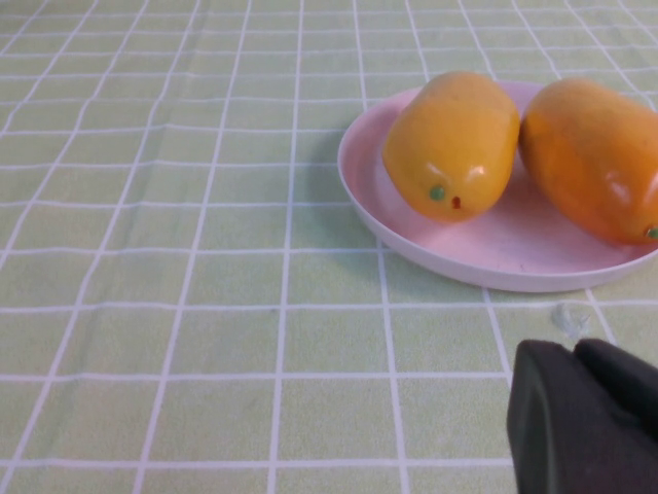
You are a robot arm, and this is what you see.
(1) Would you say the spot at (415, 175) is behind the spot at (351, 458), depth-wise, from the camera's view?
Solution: yes
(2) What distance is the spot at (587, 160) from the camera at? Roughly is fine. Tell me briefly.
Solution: Roughly 0.30 m from the viewpoint.
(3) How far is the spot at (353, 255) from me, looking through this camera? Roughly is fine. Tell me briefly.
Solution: Around 0.32 m.
